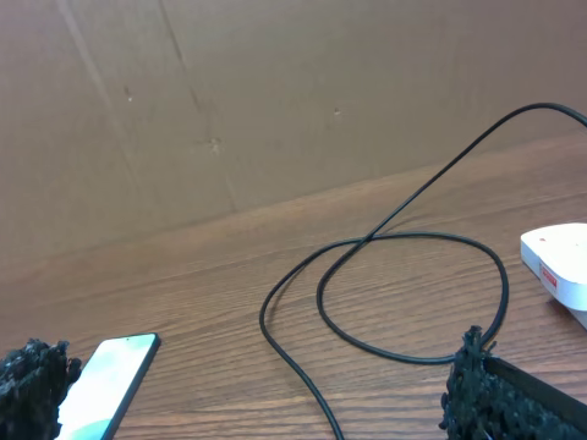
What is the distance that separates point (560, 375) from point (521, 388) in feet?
0.806

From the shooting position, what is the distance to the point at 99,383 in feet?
1.195

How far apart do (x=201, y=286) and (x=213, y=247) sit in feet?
0.309

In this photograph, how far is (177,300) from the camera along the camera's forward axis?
18.54 inches

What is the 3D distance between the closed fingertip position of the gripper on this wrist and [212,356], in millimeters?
300

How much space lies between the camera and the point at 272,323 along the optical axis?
389mm

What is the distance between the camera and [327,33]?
53.3 cm

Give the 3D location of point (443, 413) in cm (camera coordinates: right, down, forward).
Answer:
(9.7, 12.7, 26.7)

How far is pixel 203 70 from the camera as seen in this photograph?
1.841ft

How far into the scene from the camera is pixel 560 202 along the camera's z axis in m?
0.437

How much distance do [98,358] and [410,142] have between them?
1.628 feet

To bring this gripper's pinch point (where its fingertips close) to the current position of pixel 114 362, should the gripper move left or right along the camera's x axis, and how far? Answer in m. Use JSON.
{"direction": "left", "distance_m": 0.173}

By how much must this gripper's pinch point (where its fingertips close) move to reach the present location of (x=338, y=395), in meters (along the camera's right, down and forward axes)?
(0.041, 0.096, 0.204)

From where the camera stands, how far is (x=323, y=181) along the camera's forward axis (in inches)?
24.75

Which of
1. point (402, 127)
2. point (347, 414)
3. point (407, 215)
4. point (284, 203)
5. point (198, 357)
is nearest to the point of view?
point (347, 414)

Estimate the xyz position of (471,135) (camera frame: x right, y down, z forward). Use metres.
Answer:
(0.254, -0.122, 0.589)

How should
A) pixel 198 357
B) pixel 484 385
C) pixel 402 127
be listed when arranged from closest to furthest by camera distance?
pixel 484 385 < pixel 198 357 < pixel 402 127

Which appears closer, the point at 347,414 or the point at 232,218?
the point at 347,414

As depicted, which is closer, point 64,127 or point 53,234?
point 64,127

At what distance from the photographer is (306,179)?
2.059 feet

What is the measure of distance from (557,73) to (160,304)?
1.946 feet

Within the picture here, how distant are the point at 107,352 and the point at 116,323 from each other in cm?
6.3

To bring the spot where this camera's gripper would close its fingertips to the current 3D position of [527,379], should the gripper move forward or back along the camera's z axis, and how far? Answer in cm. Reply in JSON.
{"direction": "back", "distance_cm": 1.7}

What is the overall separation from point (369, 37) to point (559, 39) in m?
0.237

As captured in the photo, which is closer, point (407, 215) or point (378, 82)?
point (407, 215)

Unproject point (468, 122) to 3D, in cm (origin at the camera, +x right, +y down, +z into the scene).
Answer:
(24.7, -13.8, 58.1)

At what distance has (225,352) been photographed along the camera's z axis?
0.371 m
